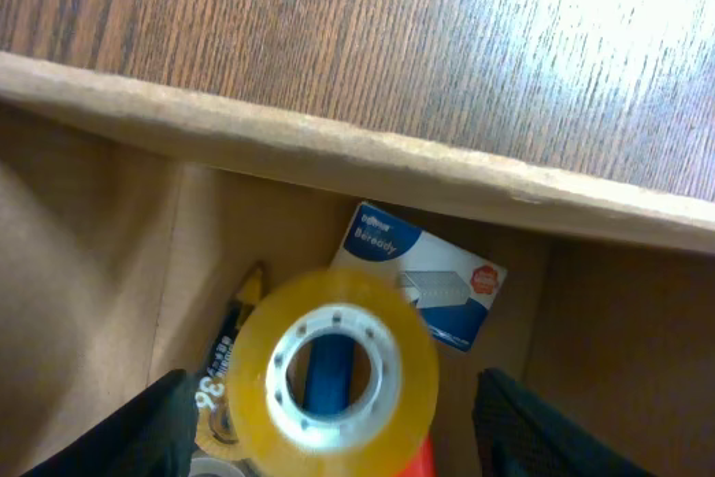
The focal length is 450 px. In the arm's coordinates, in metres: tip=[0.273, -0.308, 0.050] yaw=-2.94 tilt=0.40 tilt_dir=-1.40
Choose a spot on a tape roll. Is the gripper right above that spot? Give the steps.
Tape roll: pixel (354, 444)
Where the gripper would land: (335, 332)
Error right in the image: about 0.005 m
Error up in the image: about -0.020 m
Image right, in the arm's axes = (cos(yaw), sin(yaw)) = (cos(-2.94), sin(-2.94)) = (-0.980, -0.200)
Image up, in the arm's axes = (-sin(yaw), cos(yaw)) = (0.200, -0.980)
Move = error right * image right + error up * image up = 0.005 * (-0.980, -0.200) + (-0.020) * (0.200, -0.980) = (-0.009, 0.019) m
Target = tip + move = (0.273, -0.308) + (-0.009, 0.019) = (0.264, -0.289) m
Length of the move = sqrt((-0.009)^2 + 0.019^2) = 0.021 m
Lined up (within 0.02 m)? 0.021 >= 0.02, so no
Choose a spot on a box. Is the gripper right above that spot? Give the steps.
Box: pixel (447, 280)
Where the gripper would land: (335, 332)
Error right in the image: about 0.034 m
Error up in the image: about 0.018 m
Image right, in the arm's axes = (cos(yaw), sin(yaw)) = (cos(-2.94), sin(-2.94)) = (-0.980, -0.200)
Image up, in the arm's axes = (-sin(yaw), cos(yaw)) = (0.200, -0.980)
Move = error right * image right + error up * image up = 0.034 * (-0.980, -0.200) + 0.018 * (0.200, -0.980) = (-0.030, -0.024) m
Target = tip + move = (0.273, -0.308) + (-0.030, -0.024) = (0.243, -0.332) m
Length of the move = sqrt((-0.030)^2 + (-0.024)^2) = 0.038 m
Lined up (within 0.02 m)? 0.038 >= 0.02, so no
